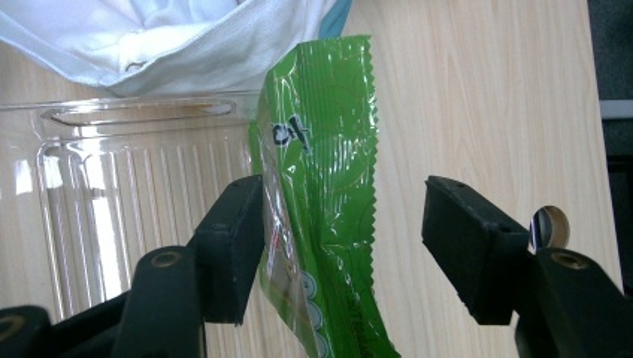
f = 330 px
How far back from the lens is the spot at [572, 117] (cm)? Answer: 31.1 centimetres.
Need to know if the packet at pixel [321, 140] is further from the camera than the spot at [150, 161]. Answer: No.
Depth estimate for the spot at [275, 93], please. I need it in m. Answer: 0.098 metres.
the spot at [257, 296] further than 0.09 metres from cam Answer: Yes.
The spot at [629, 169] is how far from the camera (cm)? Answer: 73.0 centimetres.
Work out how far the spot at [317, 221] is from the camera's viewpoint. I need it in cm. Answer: 9.7 centimetres.
